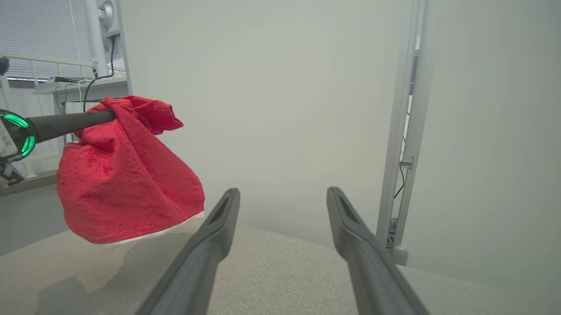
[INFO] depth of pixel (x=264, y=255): 36.2 cm
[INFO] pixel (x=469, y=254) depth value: 52.8 cm
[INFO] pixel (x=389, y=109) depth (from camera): 52.6 cm
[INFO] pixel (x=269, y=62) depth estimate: 61.3 cm
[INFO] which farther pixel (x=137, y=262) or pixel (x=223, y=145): pixel (x=223, y=145)
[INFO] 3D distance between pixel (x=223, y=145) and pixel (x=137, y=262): 47.8 cm
